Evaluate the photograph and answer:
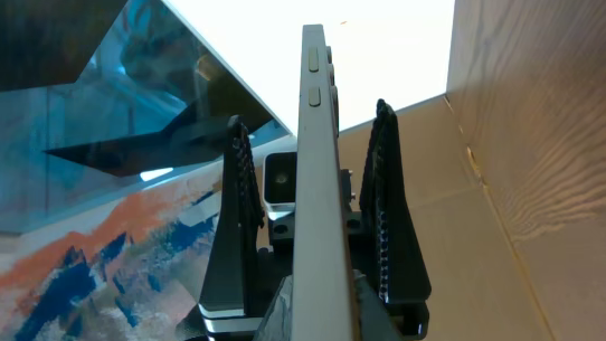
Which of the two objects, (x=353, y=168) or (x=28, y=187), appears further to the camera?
(x=28, y=187)

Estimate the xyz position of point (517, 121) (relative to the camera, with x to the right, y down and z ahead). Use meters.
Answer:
(0.274, -0.063, 0.454)

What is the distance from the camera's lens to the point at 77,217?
1033 millimetres

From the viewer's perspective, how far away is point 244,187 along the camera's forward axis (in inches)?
5.99

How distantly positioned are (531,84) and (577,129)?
0.081 metres

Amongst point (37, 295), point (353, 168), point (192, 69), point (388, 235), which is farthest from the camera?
point (37, 295)

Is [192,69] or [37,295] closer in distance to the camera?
[192,69]

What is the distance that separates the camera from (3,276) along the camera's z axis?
3.438 feet

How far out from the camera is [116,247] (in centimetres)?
96.8

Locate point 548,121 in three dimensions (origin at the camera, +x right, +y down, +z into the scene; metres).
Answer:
(0.260, -0.052, 0.375)

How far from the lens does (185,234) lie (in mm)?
913

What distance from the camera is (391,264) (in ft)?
0.450

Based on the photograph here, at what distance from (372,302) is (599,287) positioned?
0.447 metres

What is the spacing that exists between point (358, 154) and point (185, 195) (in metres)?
0.456

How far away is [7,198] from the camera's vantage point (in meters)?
0.907

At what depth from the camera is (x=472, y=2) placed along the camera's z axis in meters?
0.467

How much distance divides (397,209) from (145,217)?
94.8 cm

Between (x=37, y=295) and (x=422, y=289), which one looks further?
(x=37, y=295)

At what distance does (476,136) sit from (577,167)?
0.329 meters

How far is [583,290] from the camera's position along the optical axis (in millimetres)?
429

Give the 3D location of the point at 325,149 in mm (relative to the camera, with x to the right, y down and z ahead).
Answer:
(7, -6, 105)

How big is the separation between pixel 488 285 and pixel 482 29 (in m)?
0.472

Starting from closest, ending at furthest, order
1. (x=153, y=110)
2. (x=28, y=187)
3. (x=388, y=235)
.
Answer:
(x=388, y=235) < (x=153, y=110) < (x=28, y=187)
